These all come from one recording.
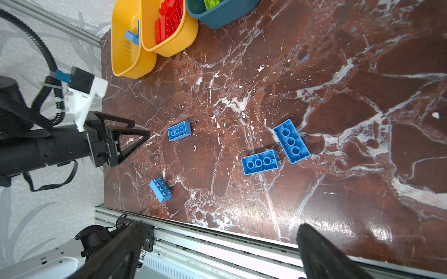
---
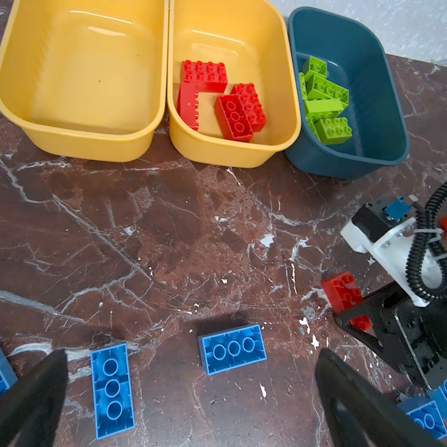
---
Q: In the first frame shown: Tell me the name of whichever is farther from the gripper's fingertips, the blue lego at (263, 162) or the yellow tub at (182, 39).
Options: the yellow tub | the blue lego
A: the yellow tub
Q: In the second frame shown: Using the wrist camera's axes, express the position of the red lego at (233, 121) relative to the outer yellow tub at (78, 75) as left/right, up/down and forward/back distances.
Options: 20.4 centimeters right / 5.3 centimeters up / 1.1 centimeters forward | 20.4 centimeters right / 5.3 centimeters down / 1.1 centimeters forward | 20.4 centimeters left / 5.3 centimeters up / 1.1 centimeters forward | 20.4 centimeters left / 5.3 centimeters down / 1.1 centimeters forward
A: 20.4 centimeters right / 5.3 centimeters down / 1.1 centimeters forward
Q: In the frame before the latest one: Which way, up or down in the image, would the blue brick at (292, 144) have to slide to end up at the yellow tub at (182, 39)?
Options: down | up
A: up
